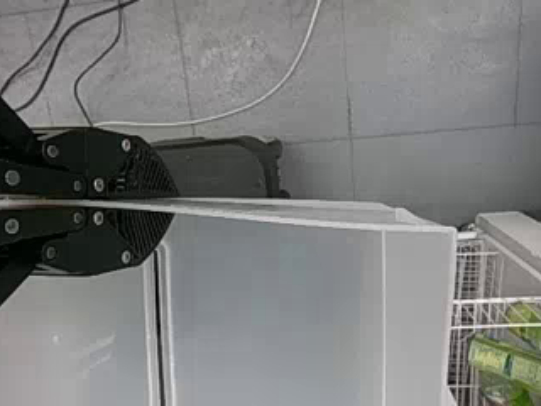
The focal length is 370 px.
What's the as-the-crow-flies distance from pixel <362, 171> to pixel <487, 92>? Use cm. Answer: 35.6 centimetres
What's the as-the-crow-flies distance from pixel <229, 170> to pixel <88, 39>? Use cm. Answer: 62.5 centimetres
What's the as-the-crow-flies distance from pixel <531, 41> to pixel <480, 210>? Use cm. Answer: 42.1 centimetres
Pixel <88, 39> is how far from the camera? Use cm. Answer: 96.7 centimetres
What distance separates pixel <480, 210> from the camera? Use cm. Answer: 93.8 centimetres
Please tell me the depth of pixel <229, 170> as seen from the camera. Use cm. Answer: 65.8 centimetres
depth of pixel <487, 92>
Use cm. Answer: 86.8 centimetres
